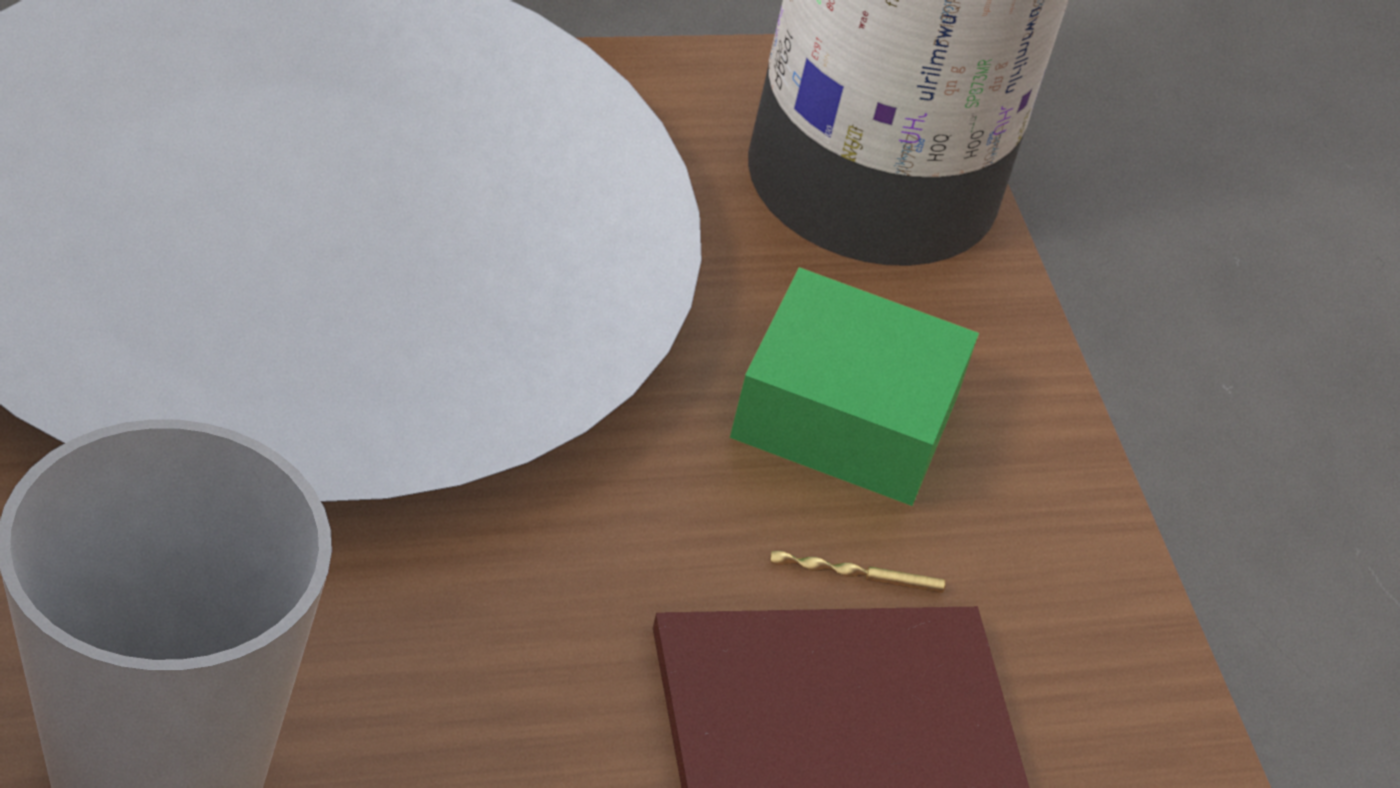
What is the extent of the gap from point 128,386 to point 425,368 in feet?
0.294

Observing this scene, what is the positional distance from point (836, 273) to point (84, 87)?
0.252m

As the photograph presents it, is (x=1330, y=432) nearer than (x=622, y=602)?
No

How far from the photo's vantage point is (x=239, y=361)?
0.816 metres

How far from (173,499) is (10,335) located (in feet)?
0.445

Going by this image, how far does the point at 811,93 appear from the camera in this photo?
34.07 inches

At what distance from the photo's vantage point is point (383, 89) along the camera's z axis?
910mm

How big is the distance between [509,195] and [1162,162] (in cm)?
23.8

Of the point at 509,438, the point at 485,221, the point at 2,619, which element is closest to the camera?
the point at 2,619

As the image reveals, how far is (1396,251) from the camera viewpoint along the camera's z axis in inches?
37.30

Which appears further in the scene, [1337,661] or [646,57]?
[646,57]

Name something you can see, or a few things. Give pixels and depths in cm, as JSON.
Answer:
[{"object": "plate", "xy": [332, 230], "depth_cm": 86.1}]

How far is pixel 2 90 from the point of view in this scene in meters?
0.864

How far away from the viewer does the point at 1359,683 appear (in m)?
0.806

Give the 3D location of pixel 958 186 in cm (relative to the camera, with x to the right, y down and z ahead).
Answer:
(8.4, -6.7, 87.9)

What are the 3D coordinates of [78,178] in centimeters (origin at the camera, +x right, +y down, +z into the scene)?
(-19.6, -6.8, 85.8)

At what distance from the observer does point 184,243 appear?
846 mm

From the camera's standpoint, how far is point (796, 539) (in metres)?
0.808
